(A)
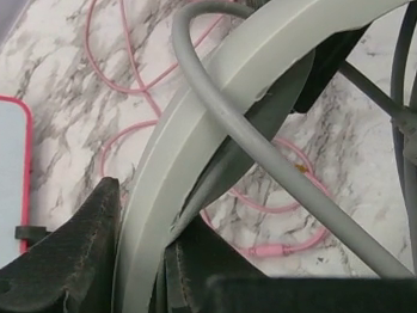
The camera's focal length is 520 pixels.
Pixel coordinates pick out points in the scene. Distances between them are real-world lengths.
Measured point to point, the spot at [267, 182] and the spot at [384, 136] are 10.9 centimetres apart.
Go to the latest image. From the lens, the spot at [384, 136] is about 45.8 centimetres away.
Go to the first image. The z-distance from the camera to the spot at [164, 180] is 9.6 centimetres.
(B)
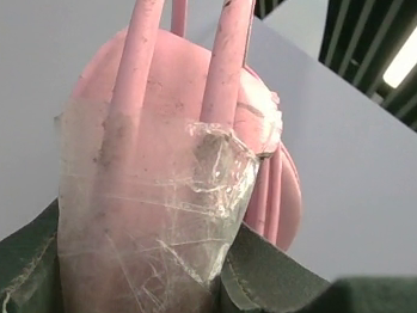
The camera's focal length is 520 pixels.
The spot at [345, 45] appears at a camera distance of 360.4 centimetres.
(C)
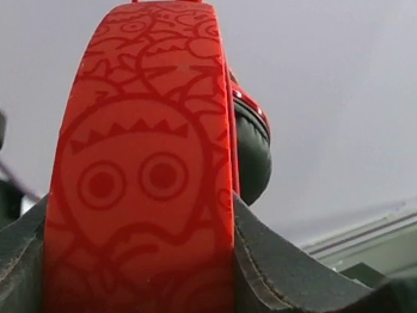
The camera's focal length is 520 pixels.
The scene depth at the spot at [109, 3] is 69.7 centimetres.
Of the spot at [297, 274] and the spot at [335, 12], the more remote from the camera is the spot at [335, 12].
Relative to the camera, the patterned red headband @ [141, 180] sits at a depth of 10.1 centimetres.
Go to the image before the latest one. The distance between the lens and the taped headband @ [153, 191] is 8.8 centimetres.
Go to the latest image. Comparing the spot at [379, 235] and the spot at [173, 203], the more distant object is the spot at [379, 235].
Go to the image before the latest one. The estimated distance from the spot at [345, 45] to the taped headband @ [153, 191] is 372.5 centimetres.
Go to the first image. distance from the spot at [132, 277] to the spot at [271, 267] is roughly 37.0 centimetres
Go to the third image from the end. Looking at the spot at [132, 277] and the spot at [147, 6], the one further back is the spot at [147, 6].
